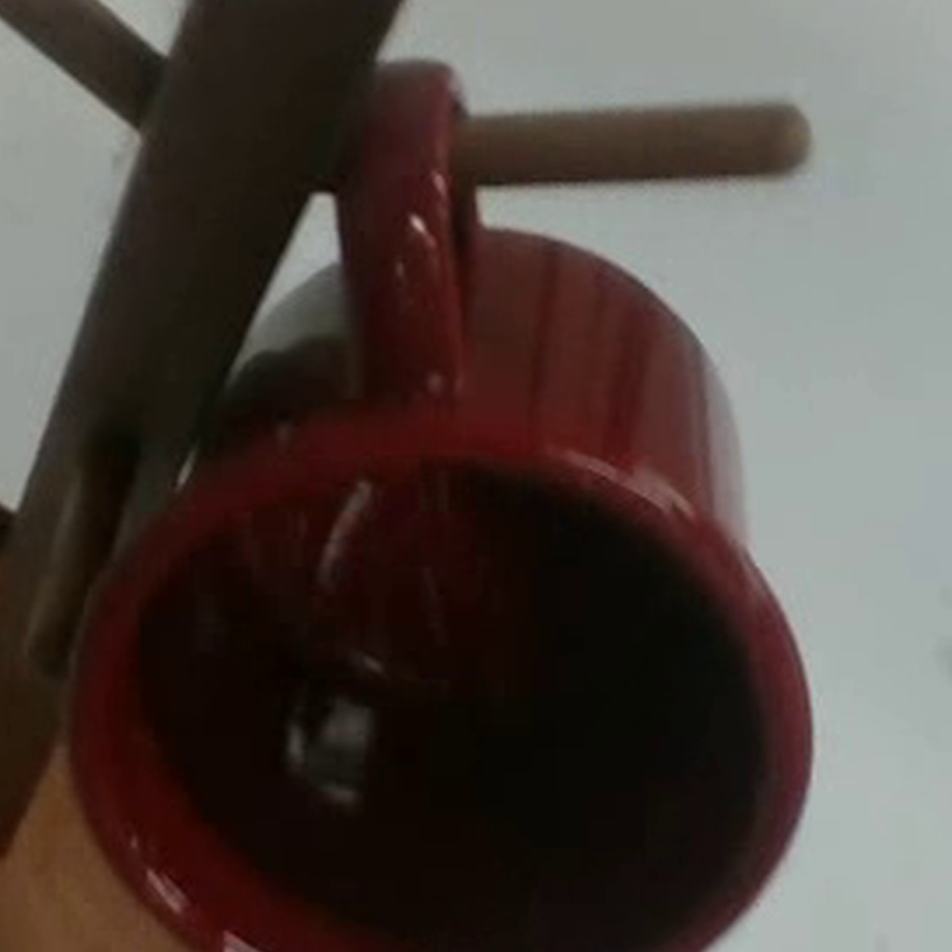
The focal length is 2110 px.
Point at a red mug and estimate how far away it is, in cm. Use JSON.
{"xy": [442, 726], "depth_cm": 37.1}
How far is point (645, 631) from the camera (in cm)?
34.6
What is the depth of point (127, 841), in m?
0.295
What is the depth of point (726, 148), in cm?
25.6
